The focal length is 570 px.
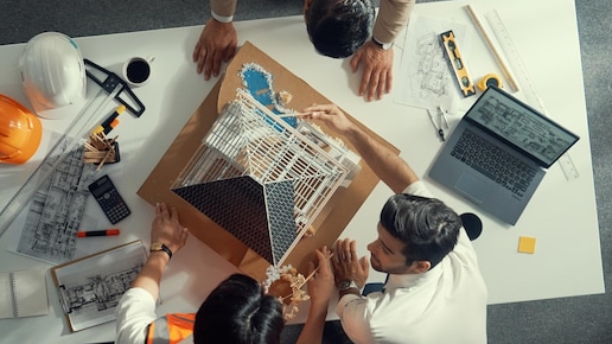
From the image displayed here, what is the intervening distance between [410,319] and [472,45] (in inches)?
35.9

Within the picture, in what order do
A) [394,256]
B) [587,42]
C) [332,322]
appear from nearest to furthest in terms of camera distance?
1. [394,256]
2. [332,322]
3. [587,42]

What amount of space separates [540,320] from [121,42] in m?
2.05

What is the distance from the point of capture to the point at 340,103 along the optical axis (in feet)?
5.94

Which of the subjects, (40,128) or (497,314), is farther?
(497,314)

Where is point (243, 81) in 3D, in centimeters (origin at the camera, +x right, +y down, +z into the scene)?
(-19, -28, 175)

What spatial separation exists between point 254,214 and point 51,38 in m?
0.78

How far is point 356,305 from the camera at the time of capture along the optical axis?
62.9 inches

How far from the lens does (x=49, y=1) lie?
2443 millimetres

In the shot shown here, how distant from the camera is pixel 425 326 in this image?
1534mm

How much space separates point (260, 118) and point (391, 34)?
1.77 feet

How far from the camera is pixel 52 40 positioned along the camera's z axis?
1600 mm

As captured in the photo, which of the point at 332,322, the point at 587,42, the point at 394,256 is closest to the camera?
the point at 394,256

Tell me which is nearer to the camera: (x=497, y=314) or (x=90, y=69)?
(x=90, y=69)

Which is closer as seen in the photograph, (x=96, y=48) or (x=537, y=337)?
(x=96, y=48)

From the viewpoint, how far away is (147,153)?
175 centimetres

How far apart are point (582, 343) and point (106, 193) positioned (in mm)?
2099

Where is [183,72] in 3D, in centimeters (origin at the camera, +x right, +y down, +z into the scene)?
(-38, -31, 178)

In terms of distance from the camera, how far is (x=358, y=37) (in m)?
1.37

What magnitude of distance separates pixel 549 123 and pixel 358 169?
582 mm

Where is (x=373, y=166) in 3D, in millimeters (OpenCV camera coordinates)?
(205, -16, 1728)

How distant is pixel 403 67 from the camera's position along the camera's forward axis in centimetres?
184

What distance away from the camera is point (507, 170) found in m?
1.78
